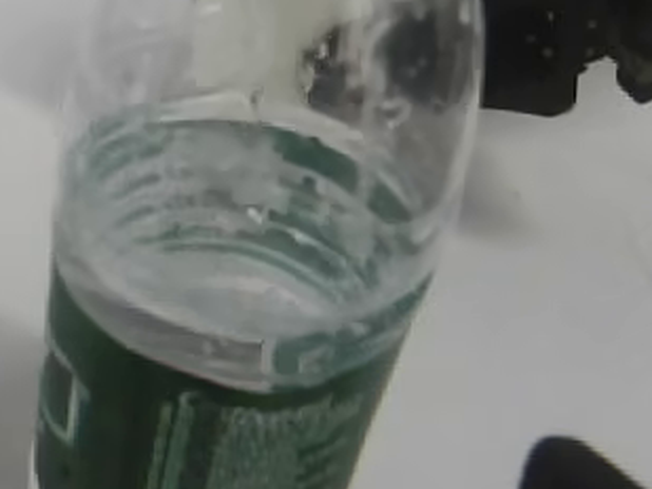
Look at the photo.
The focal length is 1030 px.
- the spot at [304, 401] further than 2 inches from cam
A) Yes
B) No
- A
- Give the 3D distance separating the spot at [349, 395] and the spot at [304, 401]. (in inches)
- 0.3 inches.
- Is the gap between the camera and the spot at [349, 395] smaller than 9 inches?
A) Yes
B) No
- A
